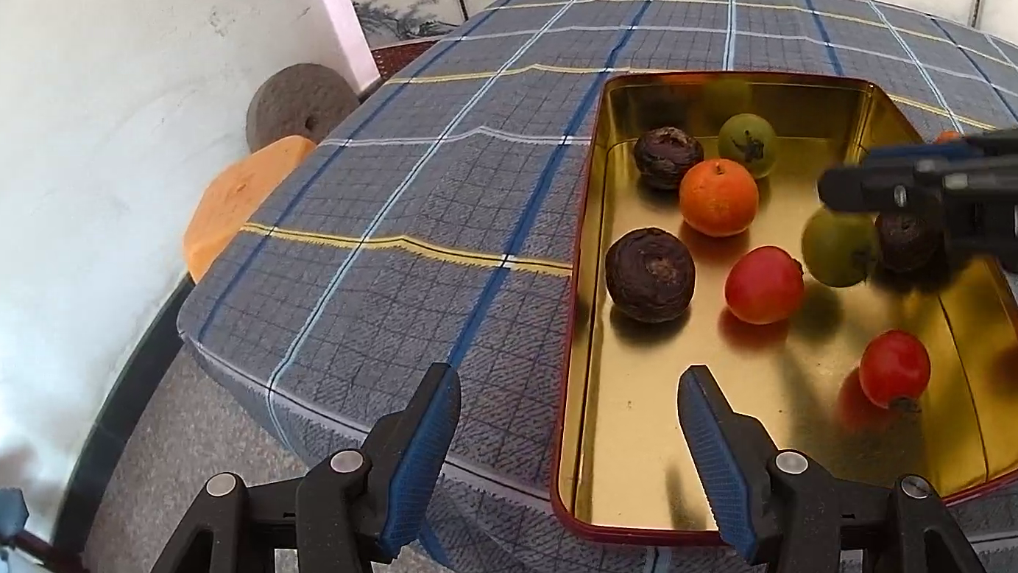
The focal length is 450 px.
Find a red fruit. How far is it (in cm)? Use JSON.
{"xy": [762, 289], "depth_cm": 16.7}
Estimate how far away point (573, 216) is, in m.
0.248
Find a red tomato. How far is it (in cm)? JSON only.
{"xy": [893, 368], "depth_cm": 13.2}
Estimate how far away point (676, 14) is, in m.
0.447
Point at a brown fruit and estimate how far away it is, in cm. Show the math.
Position in the image: (648, 262)
Edge pixels: (650, 227), (650, 322)
Size in pixels = 322 − 227 = 95 px
True size ≈ 3.9 cm
Distance = focal length × true size ÷ size in pixels = 450 × 3.9 ÷ 95 = 18.5 cm
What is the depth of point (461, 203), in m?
0.270
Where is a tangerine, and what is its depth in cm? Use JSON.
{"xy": [718, 192], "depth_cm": 20.1}
